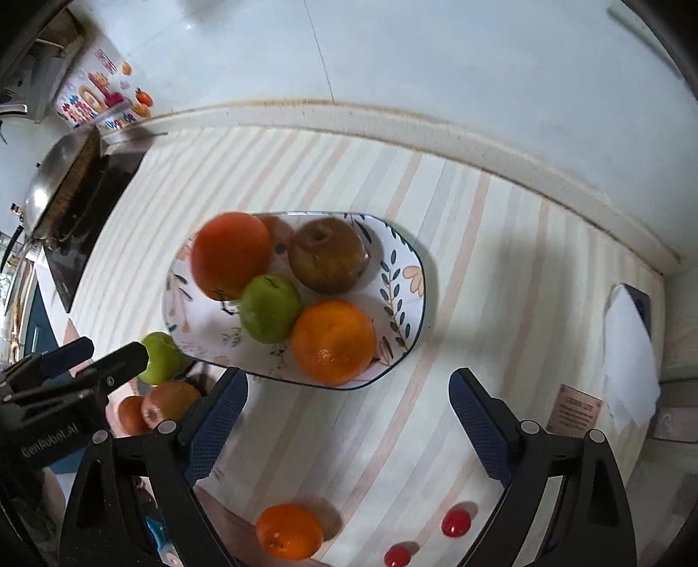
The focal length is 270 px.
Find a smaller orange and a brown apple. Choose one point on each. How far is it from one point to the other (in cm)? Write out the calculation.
Smaller orange: pixel (334, 339), depth ≈ 18.1 cm
Brown apple: pixel (327, 255), depth ≈ 19.6 cm
Offset in the image plane ≈ 5.9 cm
Depth offset = 19.6 − 18.1 = 1.5 cm
Straight-line distance = √(offset in the image plane² + depth offset²) = √(5.9² + 1.5²) = 6.1 cm
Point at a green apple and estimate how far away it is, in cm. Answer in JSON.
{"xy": [271, 309], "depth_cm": 19.8}
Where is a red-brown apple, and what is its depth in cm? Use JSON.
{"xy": [168, 404], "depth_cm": 19.4}
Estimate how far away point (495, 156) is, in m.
0.238
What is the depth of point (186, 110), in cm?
35.4
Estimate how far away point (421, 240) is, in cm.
25.4
